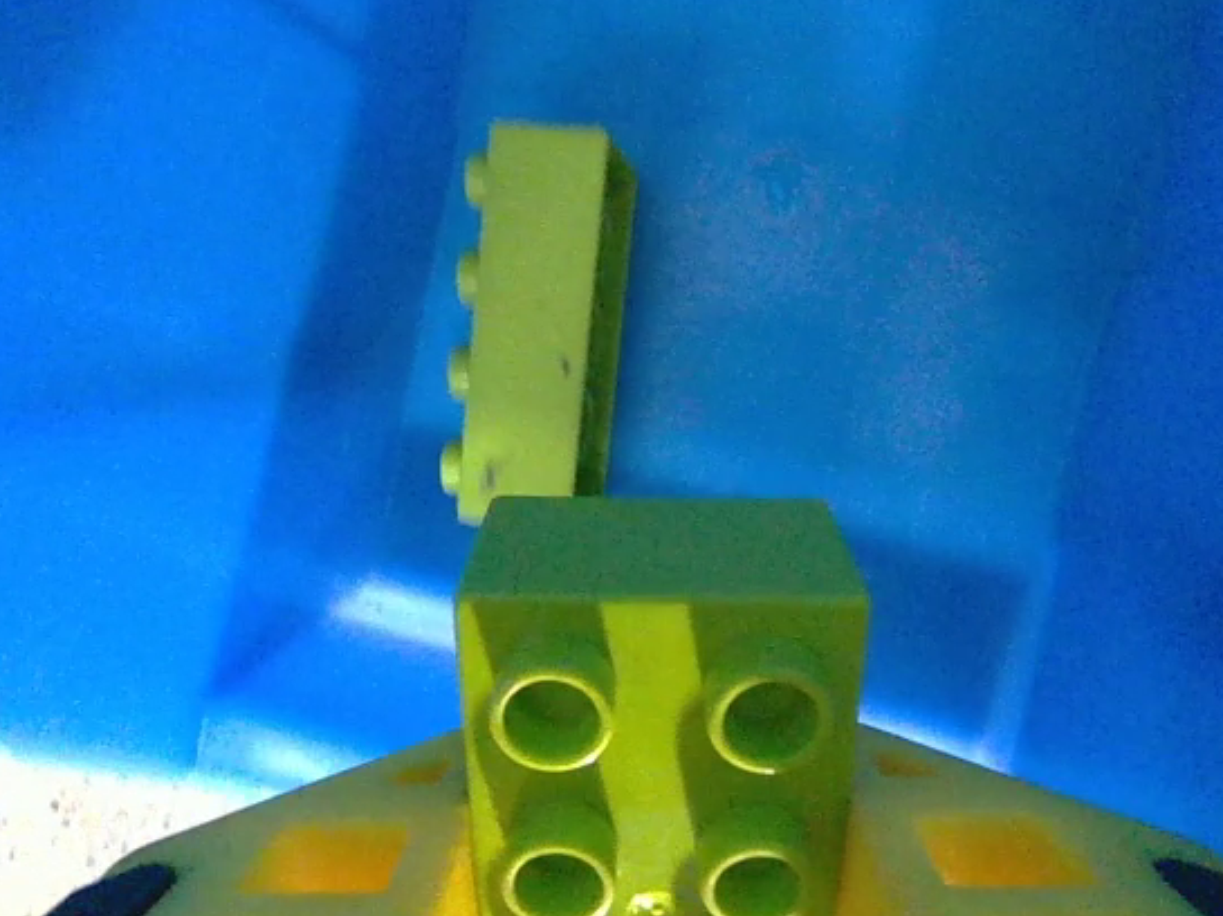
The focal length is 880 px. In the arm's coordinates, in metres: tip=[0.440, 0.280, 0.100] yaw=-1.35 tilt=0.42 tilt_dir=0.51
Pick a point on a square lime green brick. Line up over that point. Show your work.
Square lime green brick: at (663, 730)
Where the gripper would land: (655, 770)
Gap right in the image ≈ 0.004 m
Gap up in the image ≈ 0.013 m
Image right, in the arm's axes = (cos(yaw), sin(yaw)) = (cos(-1.35), sin(-1.35)) = (0.219, -0.976)
Image up, in the arm's axes = (-sin(yaw), cos(yaw)) = (0.976, 0.219)
Move = gap right * image right + gap up * image up = 0.004 * (0.219, -0.976) + 0.013 * (0.976, 0.219) = (0.014, -0.001) m
Target = tip + move = (0.440, 0.280) + (0.014, -0.001) = (0.454, 0.279) m
Length of the move = sqrt(0.014^2 + (-0.001)^2) = 0.014 m
Lined up before the move (within 0.02 m)? 0.014 < 0.02, so yes
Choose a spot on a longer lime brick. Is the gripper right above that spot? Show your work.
Longer lime brick: at (539, 326)
Where the gripper would land: (655, 770)
Gap right in the image ≈ -0.025 m
Gap up in the image ≈ 0.051 m
Image right, in the arm's axes = (cos(yaw), sin(yaw)) = (cos(-1.35), sin(-1.35)) = (0.219, -0.976)
Image up, in the arm's axes = (-sin(yaw), cos(yaw)) = (0.976, 0.219)
Move = gap right * image right + gap up * image up = -0.025 * (0.219, -0.976) + 0.051 * (0.976, 0.219) = (0.044, 0.036) m
Target = tip + move = (0.440, 0.280) + (0.044, 0.036) = (0.484, 0.316) m
Length of the move = sqrt(0.044^2 + 0.036^2) = 0.057 m
Lined up (within 0.02 m)? 0.057 >= 0.02, so no
